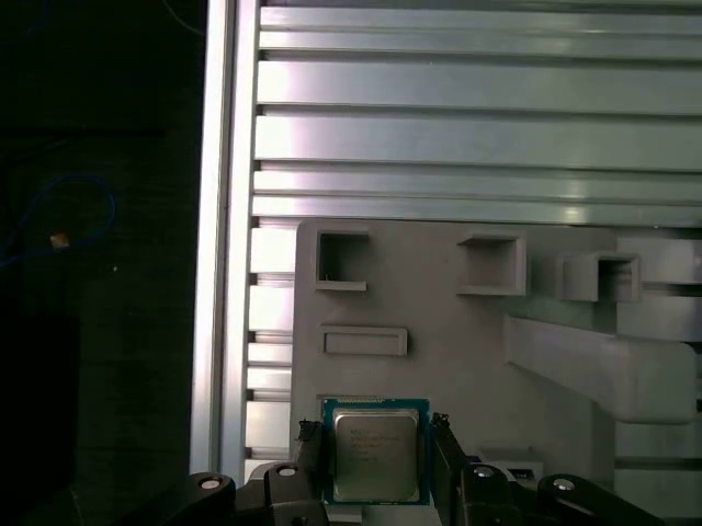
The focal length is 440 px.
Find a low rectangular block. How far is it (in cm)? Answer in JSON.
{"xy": [364, 343], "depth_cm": 28.2}
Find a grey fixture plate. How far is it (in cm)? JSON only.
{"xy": [439, 374], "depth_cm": 29.1}
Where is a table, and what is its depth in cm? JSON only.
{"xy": [461, 132], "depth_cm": 30.4}
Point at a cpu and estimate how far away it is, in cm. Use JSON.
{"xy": [373, 454], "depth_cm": 14.7}
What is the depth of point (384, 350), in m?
0.282
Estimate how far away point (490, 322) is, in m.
0.292
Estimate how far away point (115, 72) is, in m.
1.201
